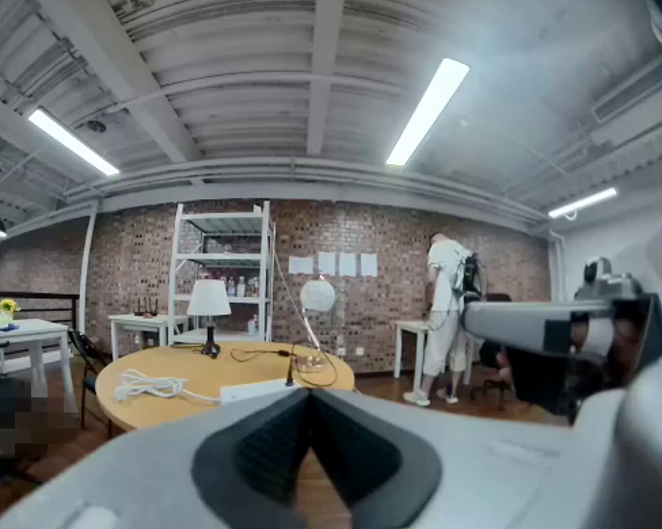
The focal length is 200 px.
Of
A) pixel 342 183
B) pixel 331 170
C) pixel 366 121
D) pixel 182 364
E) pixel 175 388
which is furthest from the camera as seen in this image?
pixel 342 183

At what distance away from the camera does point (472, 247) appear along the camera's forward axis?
2.972m

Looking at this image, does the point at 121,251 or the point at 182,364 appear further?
the point at 121,251

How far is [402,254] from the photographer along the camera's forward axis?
271.0 cm

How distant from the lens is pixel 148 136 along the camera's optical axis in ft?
5.369

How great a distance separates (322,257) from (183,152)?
1995 millimetres

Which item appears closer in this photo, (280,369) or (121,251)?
(280,369)

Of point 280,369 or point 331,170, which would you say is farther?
point 331,170

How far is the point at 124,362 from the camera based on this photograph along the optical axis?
0.476 meters

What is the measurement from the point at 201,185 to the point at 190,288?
4.624 feet

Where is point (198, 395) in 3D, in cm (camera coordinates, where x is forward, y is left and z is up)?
(40.0, 34.4, -34.5)

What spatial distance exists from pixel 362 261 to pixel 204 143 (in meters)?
2.453

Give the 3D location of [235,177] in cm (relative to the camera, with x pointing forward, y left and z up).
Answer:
(224.1, 112.7, 109.9)

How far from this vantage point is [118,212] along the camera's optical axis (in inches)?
81.91

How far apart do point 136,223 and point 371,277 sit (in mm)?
3362

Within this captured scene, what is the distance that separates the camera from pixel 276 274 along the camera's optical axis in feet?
7.746

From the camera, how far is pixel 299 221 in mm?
2525

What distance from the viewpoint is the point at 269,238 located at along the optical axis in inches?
92.18

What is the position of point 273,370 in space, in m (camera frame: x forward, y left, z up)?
(0.664, 0.205, -0.393)

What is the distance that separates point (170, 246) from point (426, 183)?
3.424m

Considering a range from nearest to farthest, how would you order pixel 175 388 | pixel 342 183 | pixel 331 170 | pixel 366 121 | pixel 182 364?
pixel 175 388 < pixel 182 364 < pixel 366 121 < pixel 331 170 < pixel 342 183

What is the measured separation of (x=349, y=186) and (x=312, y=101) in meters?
1.354

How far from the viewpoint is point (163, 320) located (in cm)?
156.4
